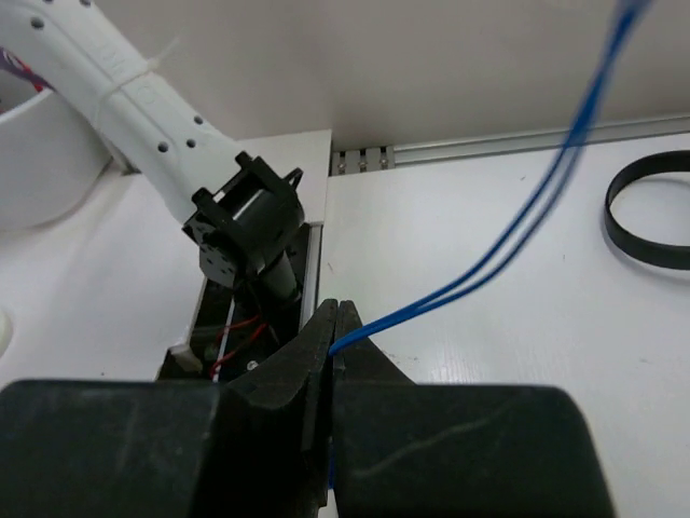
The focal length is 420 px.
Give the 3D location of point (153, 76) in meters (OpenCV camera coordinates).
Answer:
(-0.144, -0.129, 0.300)

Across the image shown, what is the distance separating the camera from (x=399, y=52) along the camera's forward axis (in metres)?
0.529

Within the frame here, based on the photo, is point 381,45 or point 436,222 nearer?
point 436,222

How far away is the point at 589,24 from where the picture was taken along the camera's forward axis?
0.499 meters

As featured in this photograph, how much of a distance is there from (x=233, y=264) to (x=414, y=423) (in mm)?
309

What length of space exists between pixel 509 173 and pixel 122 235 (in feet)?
1.595

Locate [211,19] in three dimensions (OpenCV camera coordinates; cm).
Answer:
(-17.2, -28.4, 50.5)

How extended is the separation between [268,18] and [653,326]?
518 mm

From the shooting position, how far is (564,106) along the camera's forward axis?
57.3 cm

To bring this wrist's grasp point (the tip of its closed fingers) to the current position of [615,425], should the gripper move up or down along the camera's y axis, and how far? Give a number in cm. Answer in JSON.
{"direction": "down", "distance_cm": 10.6}

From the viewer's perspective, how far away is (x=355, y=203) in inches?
20.25

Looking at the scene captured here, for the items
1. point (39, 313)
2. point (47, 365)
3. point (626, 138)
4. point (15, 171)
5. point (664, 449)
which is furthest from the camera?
point (626, 138)

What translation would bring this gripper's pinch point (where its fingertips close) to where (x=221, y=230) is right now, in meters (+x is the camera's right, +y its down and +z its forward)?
(-0.091, -0.038, 0.158)

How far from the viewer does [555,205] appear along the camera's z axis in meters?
0.461

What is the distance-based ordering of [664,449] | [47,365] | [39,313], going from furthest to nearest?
1. [39,313]
2. [47,365]
3. [664,449]

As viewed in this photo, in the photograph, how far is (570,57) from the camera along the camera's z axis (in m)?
0.528

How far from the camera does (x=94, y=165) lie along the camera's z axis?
603 millimetres

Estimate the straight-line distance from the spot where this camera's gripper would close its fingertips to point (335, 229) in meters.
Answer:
0.345

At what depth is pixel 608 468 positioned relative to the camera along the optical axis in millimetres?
290

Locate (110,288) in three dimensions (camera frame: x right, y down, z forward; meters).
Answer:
(-0.275, 0.037, 0.474)

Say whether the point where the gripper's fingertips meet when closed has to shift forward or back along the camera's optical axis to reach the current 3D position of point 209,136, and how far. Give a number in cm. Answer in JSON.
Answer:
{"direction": "forward", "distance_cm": 16.1}

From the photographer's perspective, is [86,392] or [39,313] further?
[39,313]

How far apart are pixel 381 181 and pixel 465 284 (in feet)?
0.612

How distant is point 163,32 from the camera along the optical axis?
51.8 centimetres

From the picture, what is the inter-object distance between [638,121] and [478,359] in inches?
17.28

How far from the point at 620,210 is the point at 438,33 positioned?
0.965ft
